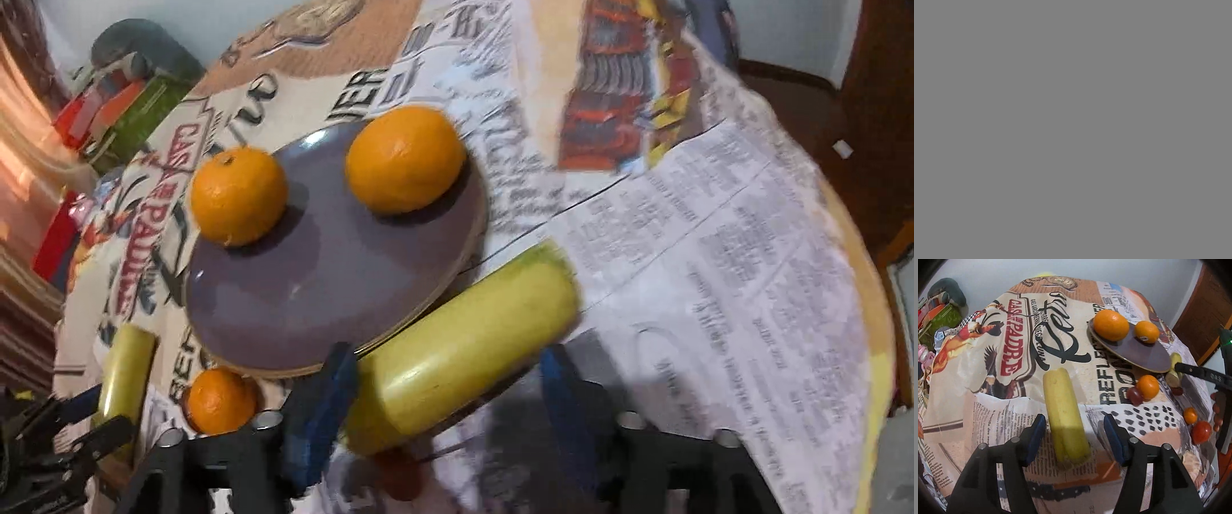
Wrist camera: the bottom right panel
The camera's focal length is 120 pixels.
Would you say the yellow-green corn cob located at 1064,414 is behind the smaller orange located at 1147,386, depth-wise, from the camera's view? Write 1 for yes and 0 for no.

0

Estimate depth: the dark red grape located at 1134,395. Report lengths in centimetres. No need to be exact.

15 centimetres

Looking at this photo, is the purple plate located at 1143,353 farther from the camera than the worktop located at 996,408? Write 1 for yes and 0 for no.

1

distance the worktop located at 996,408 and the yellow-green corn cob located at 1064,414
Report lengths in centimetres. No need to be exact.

8 centimetres

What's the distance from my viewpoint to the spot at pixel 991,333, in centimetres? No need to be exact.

16 centimetres

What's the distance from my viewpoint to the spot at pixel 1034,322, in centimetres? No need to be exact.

22 centimetres

